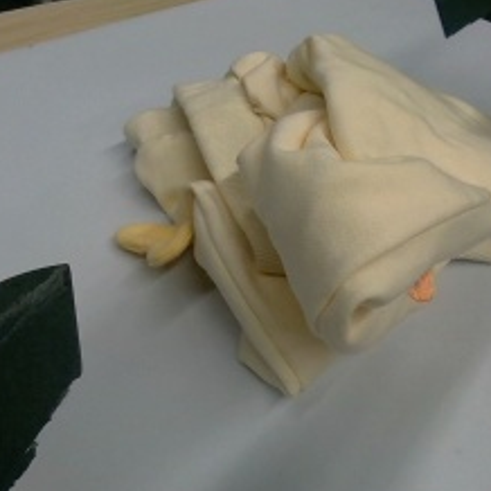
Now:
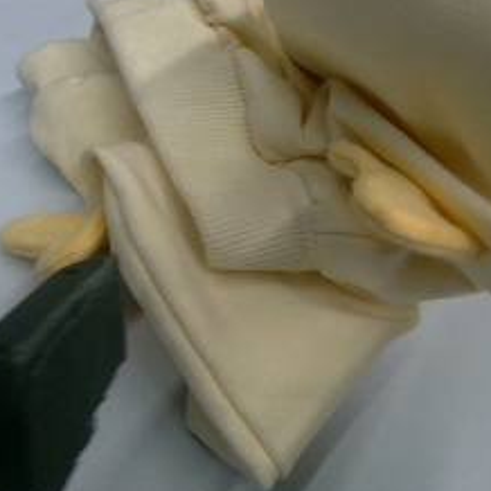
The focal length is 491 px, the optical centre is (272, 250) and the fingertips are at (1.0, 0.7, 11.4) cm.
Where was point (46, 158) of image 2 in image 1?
[145, 188]
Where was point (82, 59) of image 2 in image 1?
[170, 123]
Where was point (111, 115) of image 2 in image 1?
[188, 161]
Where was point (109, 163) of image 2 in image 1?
[200, 194]
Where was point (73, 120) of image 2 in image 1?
[166, 163]
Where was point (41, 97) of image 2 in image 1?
[144, 147]
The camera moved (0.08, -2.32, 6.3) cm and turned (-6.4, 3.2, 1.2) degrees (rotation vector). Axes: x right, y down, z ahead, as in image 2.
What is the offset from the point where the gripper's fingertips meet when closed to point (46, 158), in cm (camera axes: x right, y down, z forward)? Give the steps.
Same point in image 1: (145, 188)
Lens distortion: small
With the camera's turn undone = (145, 188) rotated by (6.4, -3.2, -1.2) degrees = (110, 133)
Shift in x = 110 − 46 = 64 px
Pixels from centre = 110 − 272 = -162 px
Depth = (focal length × move right − pixels from centre × move ahead) ÷ shift = (491 × 0.08 − (-162) × 6.3) ÷ 64 = (39.28 − (-1020.6)) ÷ 64 = 1059.88 ÷ 64 = 16.6 cm
Right of the camera = (x − centre x) × depth ÷ focal length = (46 − 272) × 16.6 ÷ 491 = -7.6 cm
Down from the camera = (y − centre y) × depth ÷ focal length = (158 − 250) × 16.6 ÷ 491 = -3.1 cm
From the fingertips = (right, down, depth) − fingertips = (-7.6, -3.1, 16.6) − (1.0, 0.7, 11.4) = (-8.6, -3.8, 5.2) cm
Between the fingers? no
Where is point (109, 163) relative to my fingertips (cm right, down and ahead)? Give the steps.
Same point in image 1: (200, 194)
Lens distortion: small
With the camera's turn undone = (200, 194) rotated by (6.4, -3.2, -1.2) degrees = (168, 138)
Shift in x = 168 − 109 = 59 px
Pixels from centre = 168 − 272 = -104 px
Depth = (focal length × move right − pixels from centre × move ahead) ÷ shift = (491 × 0.08 − (-104) × 6.3) ÷ 59 = (39.28 − (-655.2)) ÷ 59 = 694.48 ÷ 59 = 11.8 cm
Right of the camera = (x − centre x) × depth ÷ focal length = (109 − 272) × 11.8 ÷ 491 = -3.9 cm
Down from the camera = (y − centre y) × depth ÷ focal length = (163 − 250) × 11.8 ÷ 491 = -2.1 cm
From the fingertips = (right, down, depth) − fingertips = (-3.9, -2.1, 11.8) − (1.0, 0.7, 11.4) = (-4.9, -2.8, 0.4) cm
Between the fingers? no
